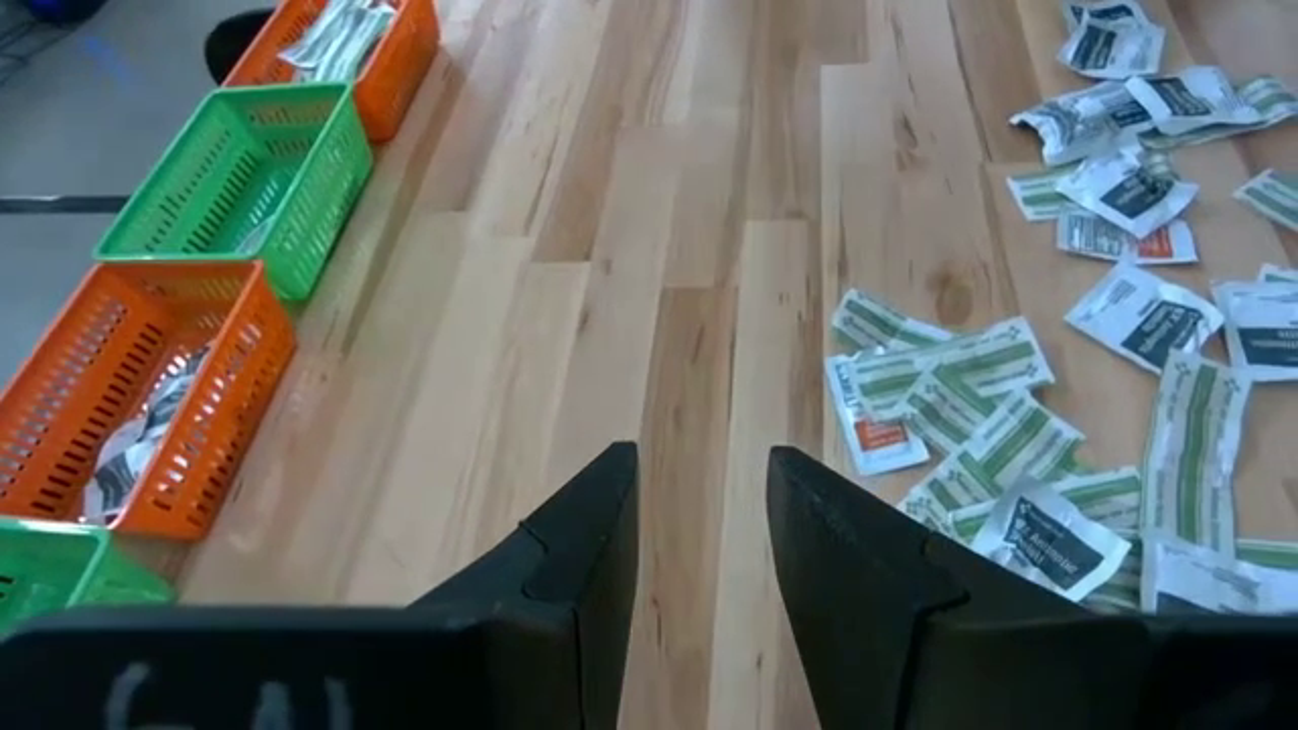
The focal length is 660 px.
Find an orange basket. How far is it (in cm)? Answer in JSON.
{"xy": [151, 311], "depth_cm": 38.8}
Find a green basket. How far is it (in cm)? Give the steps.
Pixel: (246, 195)
Edges: (170, 147), (339, 229)
Apparent span = √((339 - 170)² + (229 - 147)²) = 188 px
Physical span ≈ 12.2 cm
Depth = focal length · physical span / apparent span = 660 · 12.2 / 188 = 42.8 cm
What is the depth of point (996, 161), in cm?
37.5
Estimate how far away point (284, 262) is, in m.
0.374
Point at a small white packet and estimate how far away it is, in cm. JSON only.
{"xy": [1150, 321], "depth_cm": 30.5}
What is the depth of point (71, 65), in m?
2.440
